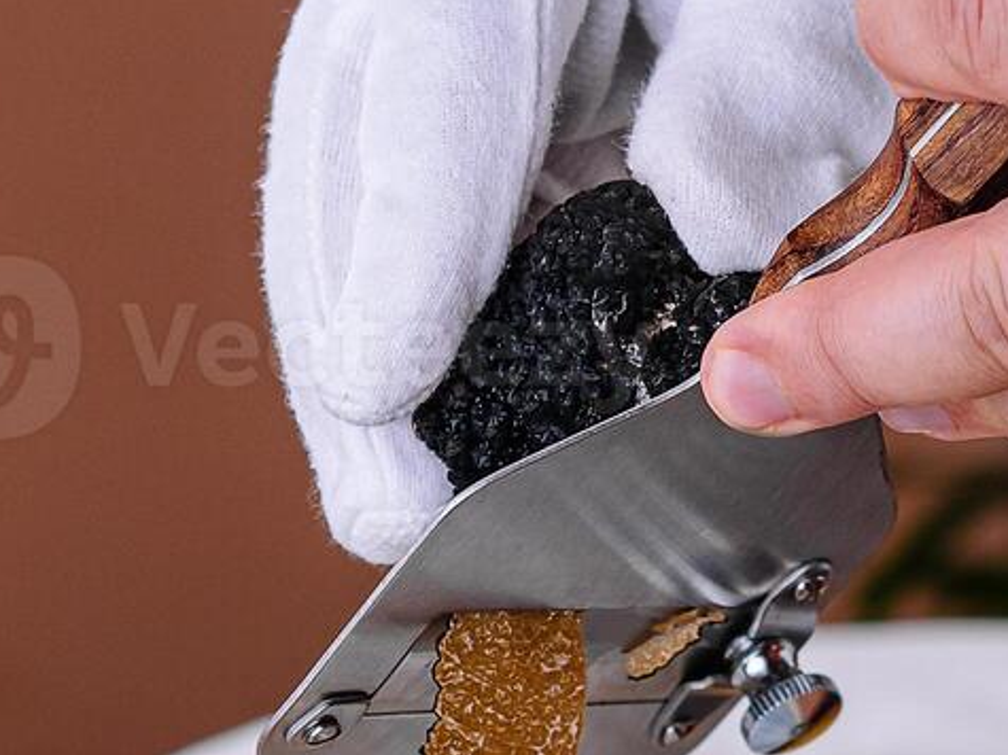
Going straight from the truffle slicer seen at column 563, row 554 to the truffle slice on blade seen at column 510, row 720 covers 3.6 centimetres.
